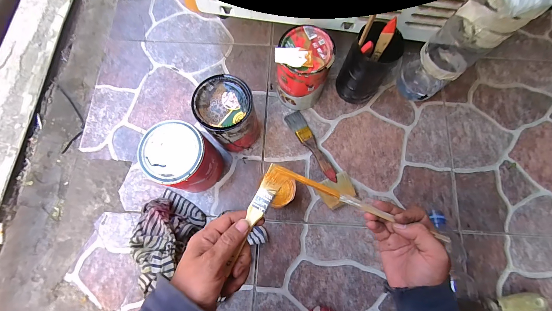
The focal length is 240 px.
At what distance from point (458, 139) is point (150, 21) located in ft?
2.597

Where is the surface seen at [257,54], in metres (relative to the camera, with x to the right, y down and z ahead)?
(-0.044, -0.244, 0.581)

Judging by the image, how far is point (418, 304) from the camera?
0.894 feet

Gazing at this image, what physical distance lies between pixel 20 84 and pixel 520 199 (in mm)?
1244

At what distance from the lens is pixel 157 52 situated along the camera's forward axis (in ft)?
1.942

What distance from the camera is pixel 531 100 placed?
21.68 inches

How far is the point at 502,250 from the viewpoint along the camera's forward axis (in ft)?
1.550

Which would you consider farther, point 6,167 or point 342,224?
point 6,167

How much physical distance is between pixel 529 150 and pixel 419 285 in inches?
19.25

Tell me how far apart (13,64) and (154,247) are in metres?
0.787

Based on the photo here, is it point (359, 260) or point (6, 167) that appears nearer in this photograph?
point (359, 260)

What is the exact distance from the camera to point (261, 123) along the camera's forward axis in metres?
0.530

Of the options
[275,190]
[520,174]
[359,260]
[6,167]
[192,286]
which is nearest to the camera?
[192,286]

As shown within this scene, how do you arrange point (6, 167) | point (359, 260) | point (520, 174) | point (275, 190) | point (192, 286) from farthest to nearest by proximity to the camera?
point (6, 167) > point (520, 174) > point (359, 260) > point (275, 190) > point (192, 286)

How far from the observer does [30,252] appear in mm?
504

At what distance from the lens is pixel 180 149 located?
1.286 feet

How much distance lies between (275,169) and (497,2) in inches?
13.83

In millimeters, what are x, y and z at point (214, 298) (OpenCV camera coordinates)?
(-59, 137, 232)

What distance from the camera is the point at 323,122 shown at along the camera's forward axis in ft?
1.752

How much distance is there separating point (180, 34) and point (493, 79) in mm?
764

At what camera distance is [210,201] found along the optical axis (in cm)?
48.9

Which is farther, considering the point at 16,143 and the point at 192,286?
the point at 16,143

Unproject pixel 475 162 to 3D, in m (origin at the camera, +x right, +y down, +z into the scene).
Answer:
(0.427, 0.014, 0.516)
